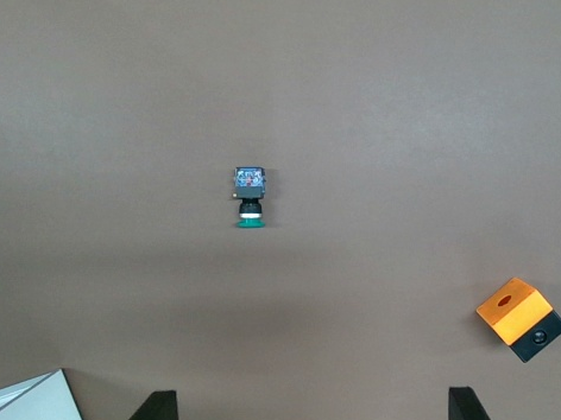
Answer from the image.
[request] I'm curious how wide the orange block is.
A. 1.7 centimeters
B. 3.5 centimeters
C. 0.9 centimeters
D. 7.0 centimeters
[reply] D.
[request] Guess how far the orange block is from the lens.
A. 96.1 centimeters
B. 56.5 centimeters
[reply] B.
